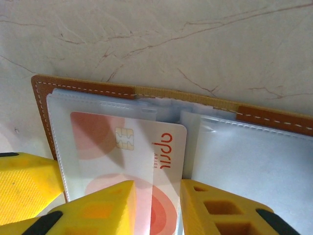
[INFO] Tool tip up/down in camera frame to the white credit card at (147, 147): Up.
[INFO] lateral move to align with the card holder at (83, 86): Left by 3.6 centimeters.
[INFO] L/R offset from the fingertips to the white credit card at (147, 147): Left by 0.5 centimeters.
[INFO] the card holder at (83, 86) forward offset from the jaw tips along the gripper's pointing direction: 2.2 centimeters.
